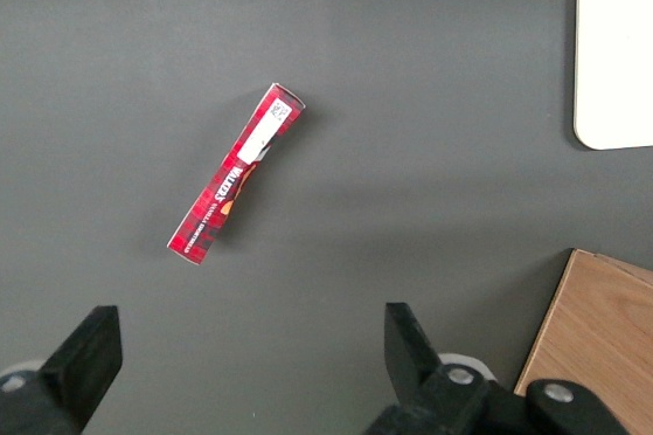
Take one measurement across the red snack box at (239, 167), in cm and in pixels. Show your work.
Physical size ~ 22.0 cm
Endpoints: (181, 255), (290, 92)
Apparent size = sqrt((290 - 181)**2 + (255 - 92)**2) = 196 px
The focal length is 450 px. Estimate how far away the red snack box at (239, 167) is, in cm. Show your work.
Distance = focal length * physical size / apparent size = 450 * 22.0 / 196 = 50.5 cm
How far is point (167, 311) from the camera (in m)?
0.596
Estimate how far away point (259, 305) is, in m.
0.596
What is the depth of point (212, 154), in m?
0.567
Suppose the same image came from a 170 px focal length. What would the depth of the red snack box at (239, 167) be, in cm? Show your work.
Distance = focal length * physical size / apparent size = 170 * 22.0 / 196 = 19.1 cm
